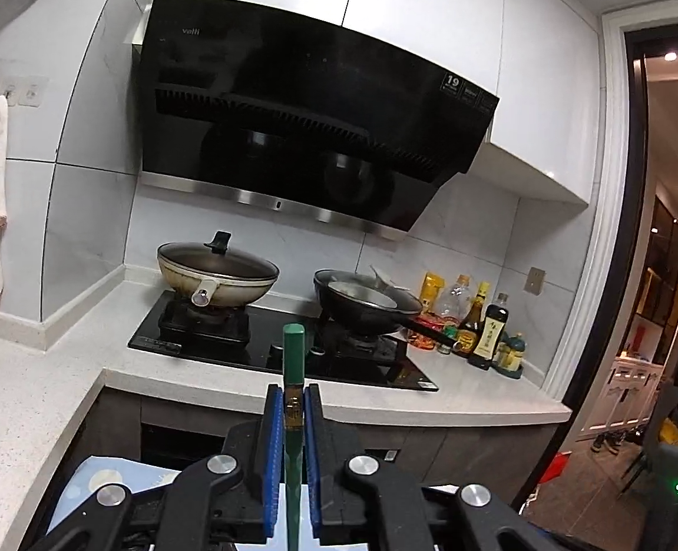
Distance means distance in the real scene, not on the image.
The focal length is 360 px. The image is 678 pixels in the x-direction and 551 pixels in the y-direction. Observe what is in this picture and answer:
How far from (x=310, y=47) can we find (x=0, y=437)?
0.933 m

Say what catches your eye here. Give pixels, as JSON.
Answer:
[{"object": "stove", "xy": [274, 340]}]

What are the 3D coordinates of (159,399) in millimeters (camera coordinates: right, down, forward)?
(-339, 236, 599)

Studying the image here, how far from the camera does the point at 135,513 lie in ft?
0.179

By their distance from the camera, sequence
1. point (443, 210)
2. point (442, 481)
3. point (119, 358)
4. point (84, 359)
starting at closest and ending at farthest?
point (84, 359) → point (119, 358) → point (442, 481) → point (443, 210)

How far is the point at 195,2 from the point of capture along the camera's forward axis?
59.3 centimetres

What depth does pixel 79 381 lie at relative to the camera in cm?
47.8

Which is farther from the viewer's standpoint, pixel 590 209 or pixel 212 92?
pixel 590 209

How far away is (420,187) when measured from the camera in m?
1.096

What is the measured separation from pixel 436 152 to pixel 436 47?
0.288 meters

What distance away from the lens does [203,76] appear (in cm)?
71.2

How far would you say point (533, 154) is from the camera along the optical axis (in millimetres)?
932

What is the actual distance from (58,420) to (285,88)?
31.86 inches

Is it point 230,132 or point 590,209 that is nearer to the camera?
point 230,132

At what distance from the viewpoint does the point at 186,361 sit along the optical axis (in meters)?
0.683

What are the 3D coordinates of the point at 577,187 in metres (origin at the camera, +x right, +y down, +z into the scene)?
(0.821, -0.307, 1.015)

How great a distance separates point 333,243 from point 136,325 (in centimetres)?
70.2

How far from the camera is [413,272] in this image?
135.2 centimetres
